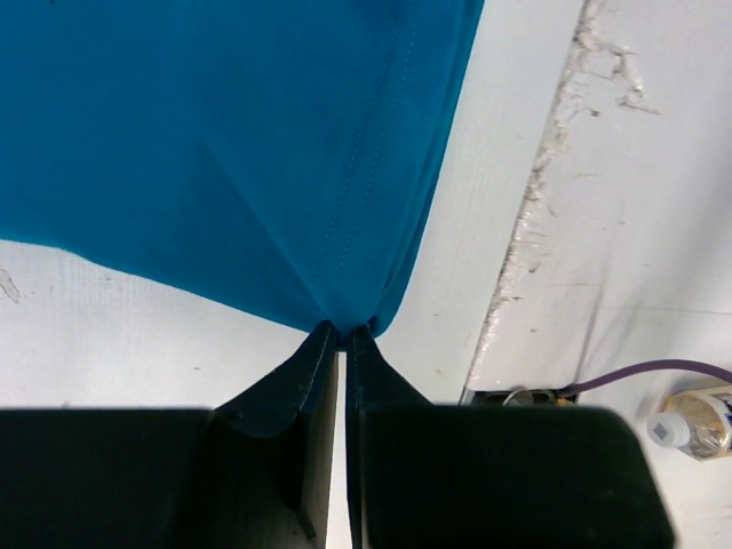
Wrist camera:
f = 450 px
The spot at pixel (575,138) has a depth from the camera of 0.291 metres.
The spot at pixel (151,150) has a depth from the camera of 0.223 metres.
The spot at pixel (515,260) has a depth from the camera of 0.311 metres.
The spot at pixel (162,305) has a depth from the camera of 0.244 metres.
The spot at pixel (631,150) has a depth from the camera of 0.309 metres.
